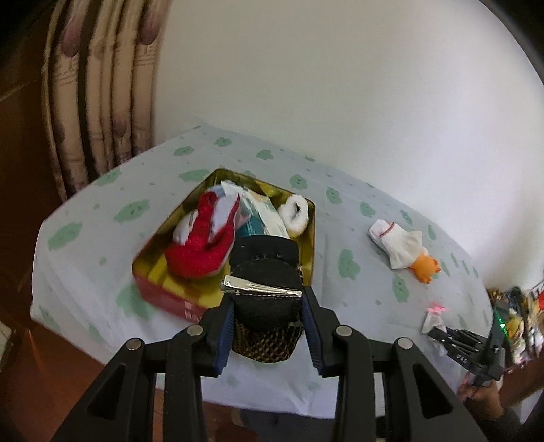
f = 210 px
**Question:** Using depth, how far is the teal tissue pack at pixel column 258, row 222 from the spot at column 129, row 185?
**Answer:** 256mm

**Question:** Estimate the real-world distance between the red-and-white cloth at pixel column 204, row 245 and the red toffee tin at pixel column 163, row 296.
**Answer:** 68mm

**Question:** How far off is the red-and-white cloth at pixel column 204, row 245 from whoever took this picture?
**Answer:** 208mm

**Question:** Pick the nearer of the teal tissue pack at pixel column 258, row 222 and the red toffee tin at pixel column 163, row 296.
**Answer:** The red toffee tin

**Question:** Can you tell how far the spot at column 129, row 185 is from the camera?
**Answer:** 309mm

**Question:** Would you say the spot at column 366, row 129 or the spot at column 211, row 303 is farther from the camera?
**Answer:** The spot at column 366, row 129

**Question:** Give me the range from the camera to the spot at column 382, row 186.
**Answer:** 586mm

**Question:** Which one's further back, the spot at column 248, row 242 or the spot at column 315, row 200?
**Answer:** The spot at column 315, row 200

